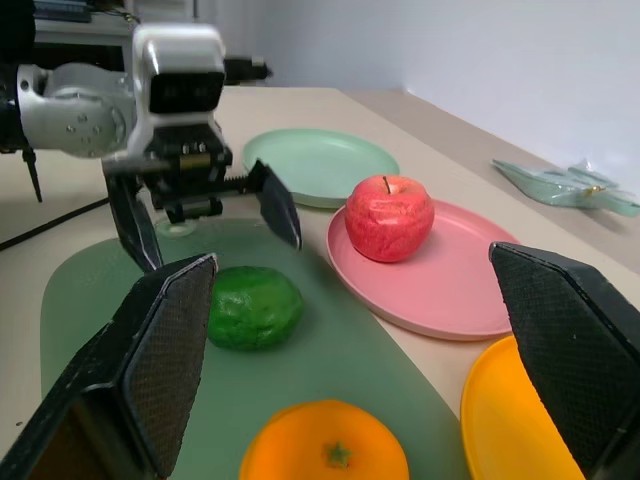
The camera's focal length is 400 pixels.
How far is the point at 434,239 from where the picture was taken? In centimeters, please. 38.7 centimeters.
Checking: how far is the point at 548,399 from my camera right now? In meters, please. 0.078 meters.
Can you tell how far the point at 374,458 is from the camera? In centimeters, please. 16.3 centimeters.
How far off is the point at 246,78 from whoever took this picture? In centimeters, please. 25.2 centimeters.
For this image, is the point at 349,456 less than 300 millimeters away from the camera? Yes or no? Yes.
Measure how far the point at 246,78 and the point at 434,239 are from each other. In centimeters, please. 23.4 centimeters.
